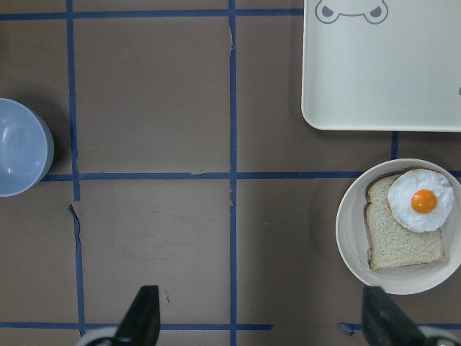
Q: so is the fried egg more than 700 millimetres from the fingertips in a straight line or what?
A: no
Q: How do I get the plate @ (412, 279) to the location of the bread @ (396, 246)? Answer in camera directions: left/right, up/down, forward/back. I need it in millimeters. No need to be exact. Use signs: + is right and down and forward.
A: (-28, -50, -8)
